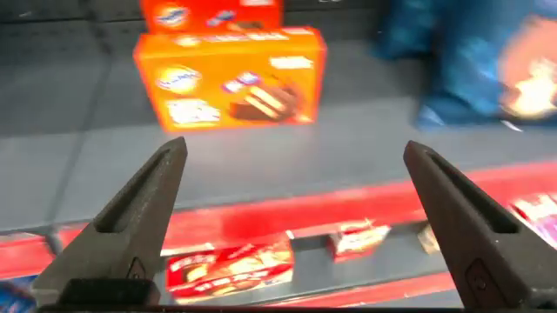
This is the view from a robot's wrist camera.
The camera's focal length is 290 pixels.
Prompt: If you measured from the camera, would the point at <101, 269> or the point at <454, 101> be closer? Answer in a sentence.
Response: The point at <101, 269> sits closer.

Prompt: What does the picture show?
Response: A blurry view past two dark gripper fingers of grey store shelves with red edges, holding orange boxes, blue bags and red packages.

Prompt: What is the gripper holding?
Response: The gripper isn't holding anything; its fingers are open and empty.

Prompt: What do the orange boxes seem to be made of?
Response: Thin printed cardboard

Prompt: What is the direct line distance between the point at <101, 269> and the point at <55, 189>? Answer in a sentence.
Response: It comes to 28.4 cm.

